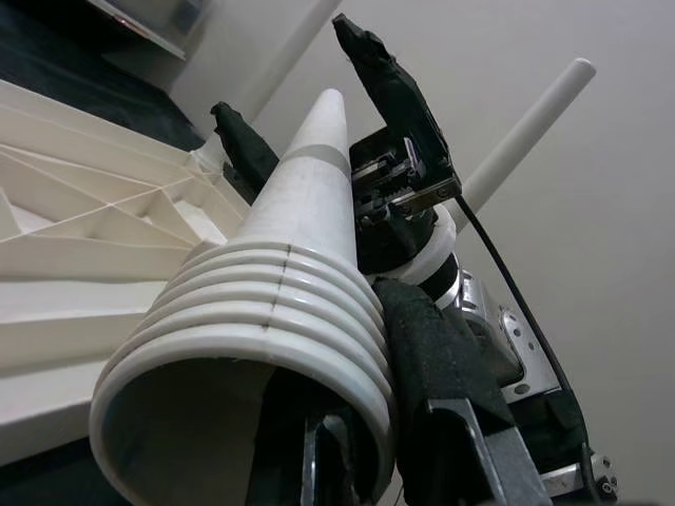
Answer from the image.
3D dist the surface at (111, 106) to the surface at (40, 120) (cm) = 24.1
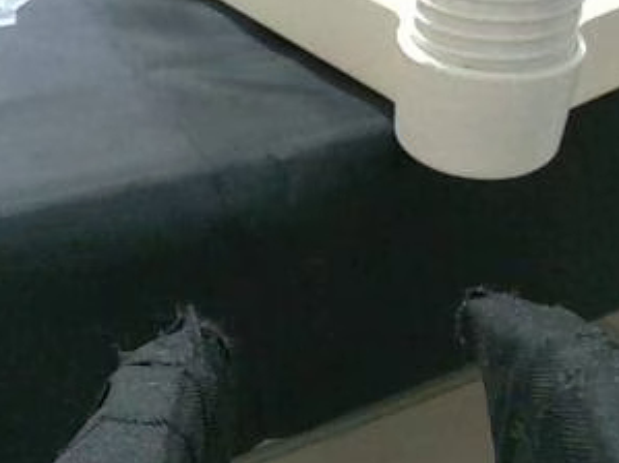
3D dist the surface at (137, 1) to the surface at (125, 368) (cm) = 37.5
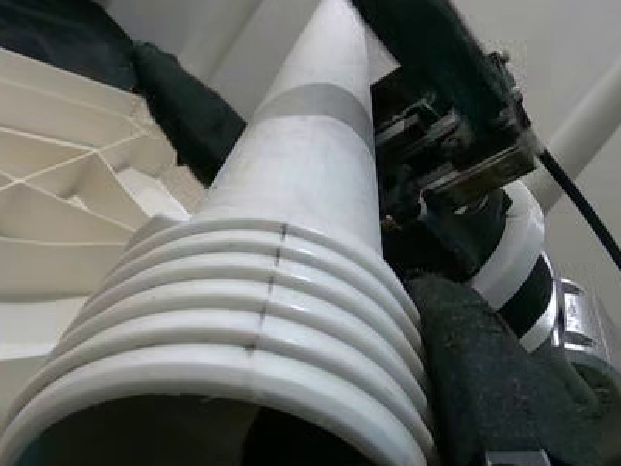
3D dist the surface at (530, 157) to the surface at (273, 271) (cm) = 10.9
